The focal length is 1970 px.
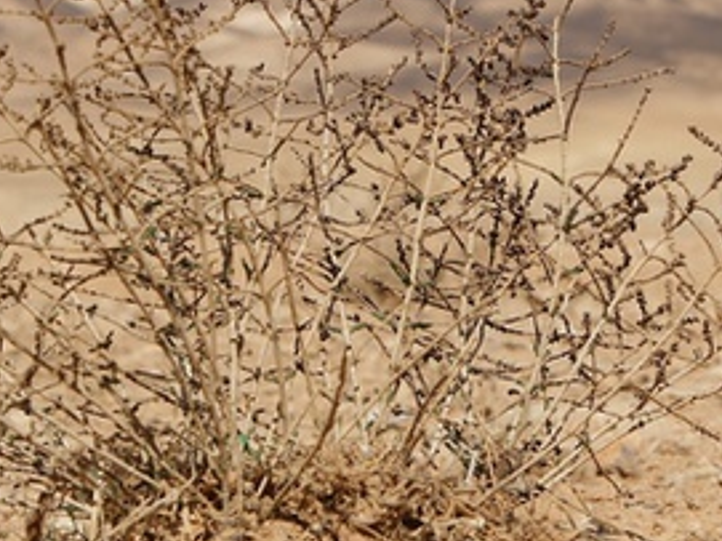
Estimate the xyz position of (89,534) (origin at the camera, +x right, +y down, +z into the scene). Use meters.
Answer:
(-0.49, 0.48, 3.67)

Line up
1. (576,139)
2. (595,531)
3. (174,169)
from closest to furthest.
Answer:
(174,169) → (595,531) → (576,139)

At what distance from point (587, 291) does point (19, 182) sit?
102 feet

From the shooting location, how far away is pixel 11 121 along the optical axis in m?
3.26

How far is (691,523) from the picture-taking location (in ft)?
16.0

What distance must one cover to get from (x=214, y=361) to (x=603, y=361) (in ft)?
15.7

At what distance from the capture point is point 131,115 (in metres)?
3.58

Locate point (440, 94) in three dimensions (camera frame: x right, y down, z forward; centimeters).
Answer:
(16, -35, 386)

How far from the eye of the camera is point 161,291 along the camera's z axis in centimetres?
351

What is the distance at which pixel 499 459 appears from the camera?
4.02m

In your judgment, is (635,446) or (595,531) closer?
(595,531)

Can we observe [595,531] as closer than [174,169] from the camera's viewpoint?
No

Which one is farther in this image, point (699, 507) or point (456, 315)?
point (699, 507)

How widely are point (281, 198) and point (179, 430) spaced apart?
479 mm

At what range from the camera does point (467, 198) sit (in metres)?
3.91

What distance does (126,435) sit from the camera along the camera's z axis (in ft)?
12.4

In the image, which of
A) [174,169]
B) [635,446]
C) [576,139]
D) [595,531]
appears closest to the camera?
[174,169]

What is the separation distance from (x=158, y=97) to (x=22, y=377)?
0.63m

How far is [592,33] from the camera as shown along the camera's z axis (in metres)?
71.1

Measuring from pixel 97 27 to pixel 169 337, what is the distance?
2.28 feet

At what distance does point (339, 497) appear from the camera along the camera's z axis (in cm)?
378

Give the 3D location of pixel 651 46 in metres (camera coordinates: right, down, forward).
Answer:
(10.36, -8.00, 69.63)

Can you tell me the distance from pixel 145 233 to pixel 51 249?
17 cm
